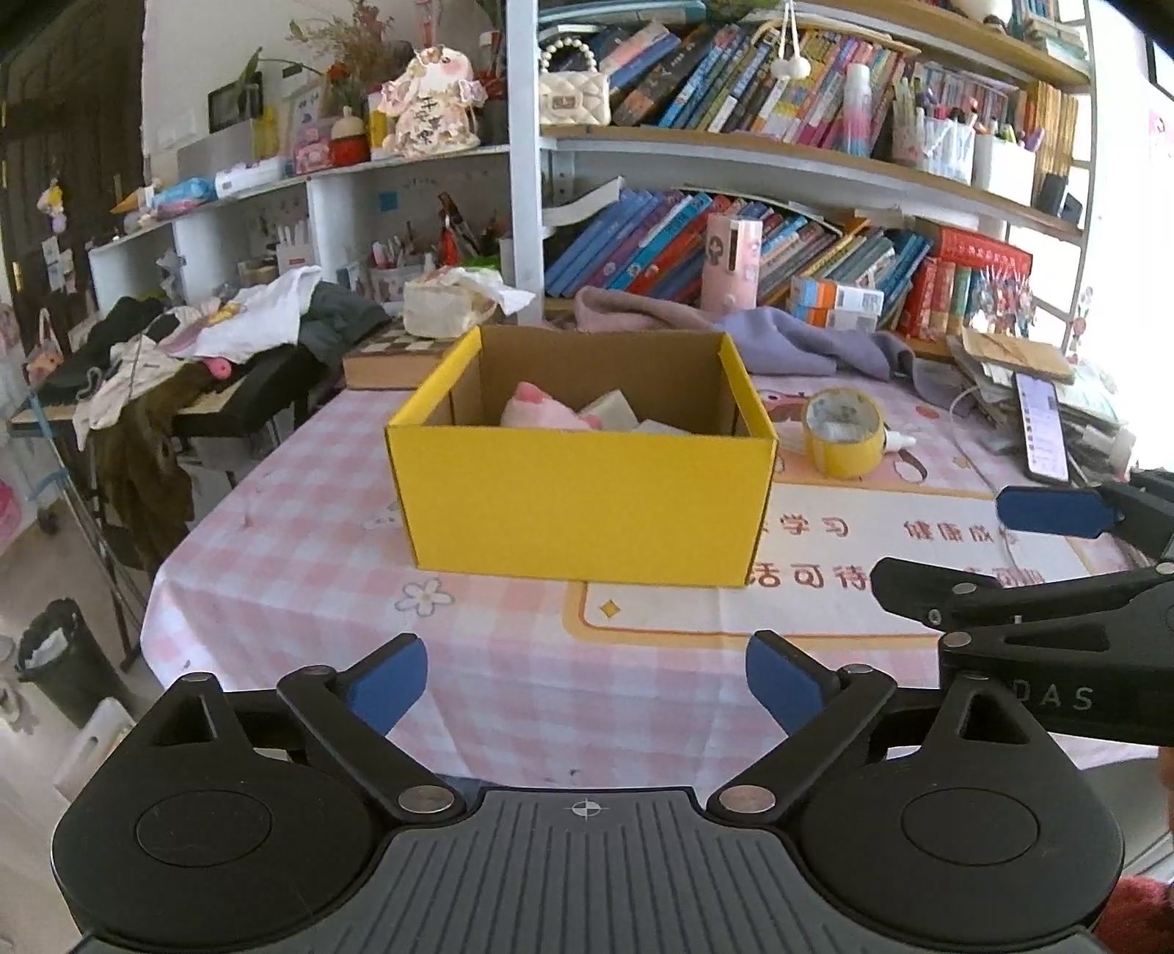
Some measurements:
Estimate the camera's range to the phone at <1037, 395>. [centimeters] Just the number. 52.4
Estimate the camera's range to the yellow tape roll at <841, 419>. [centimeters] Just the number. 52.1
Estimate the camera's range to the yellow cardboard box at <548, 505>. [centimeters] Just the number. 33.6
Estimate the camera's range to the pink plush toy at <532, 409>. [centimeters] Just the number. 42.0
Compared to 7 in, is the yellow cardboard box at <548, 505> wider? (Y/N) Y
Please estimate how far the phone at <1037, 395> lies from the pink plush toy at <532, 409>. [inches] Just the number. 25.0
